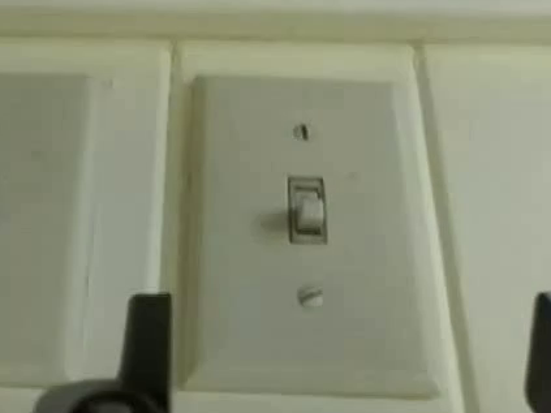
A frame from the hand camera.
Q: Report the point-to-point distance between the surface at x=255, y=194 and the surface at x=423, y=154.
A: 58 mm.
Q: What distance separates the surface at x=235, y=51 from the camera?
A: 326 mm.
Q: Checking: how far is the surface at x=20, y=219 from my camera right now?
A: 274 mm.
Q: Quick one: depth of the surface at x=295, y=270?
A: 270 mm.
